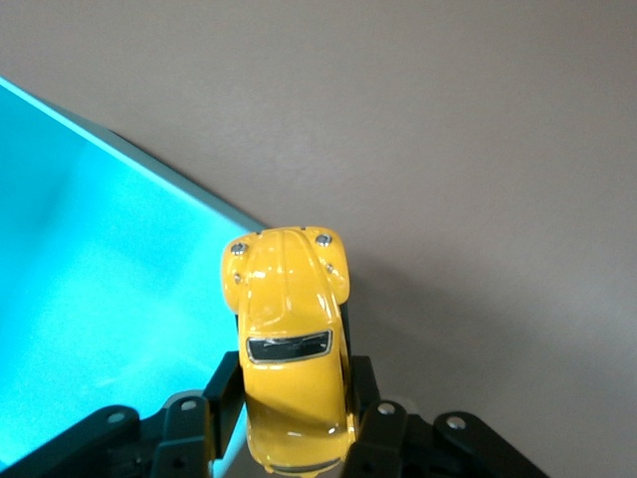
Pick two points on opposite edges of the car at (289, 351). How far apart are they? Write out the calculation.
Actual span ≈ 4.0 cm
Edge pixels: (239, 354), (348, 349)
Span in pixels = √((348 − 239)² + (354 − 349)²) = 109 px
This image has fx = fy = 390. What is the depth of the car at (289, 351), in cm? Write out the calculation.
Depth = focal length × actual span ÷ span in pixels = 390 × 4.0 ÷ 109 = 14.3 cm
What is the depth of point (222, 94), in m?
0.296
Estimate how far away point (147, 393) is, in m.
0.320
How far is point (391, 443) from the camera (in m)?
0.095
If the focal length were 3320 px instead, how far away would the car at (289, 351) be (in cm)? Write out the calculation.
Depth = focal length × actual span ÷ span in pixels = 3320 × 4.0 ÷ 109 = 121.8 cm
